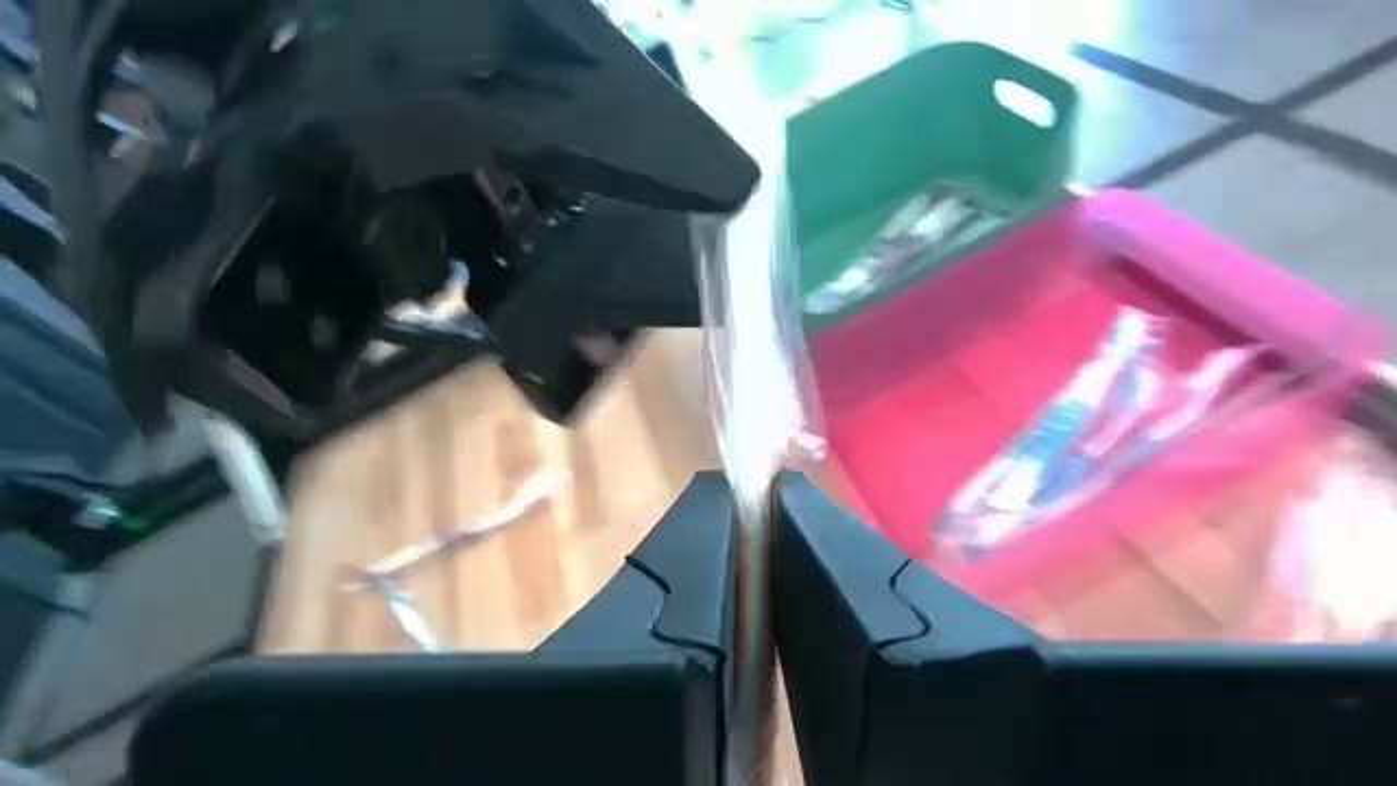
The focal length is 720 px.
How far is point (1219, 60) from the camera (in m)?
1.90
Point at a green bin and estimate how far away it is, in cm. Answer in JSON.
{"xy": [909, 132], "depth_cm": 58.9}
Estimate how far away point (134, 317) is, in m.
0.14
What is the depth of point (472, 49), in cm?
12.7
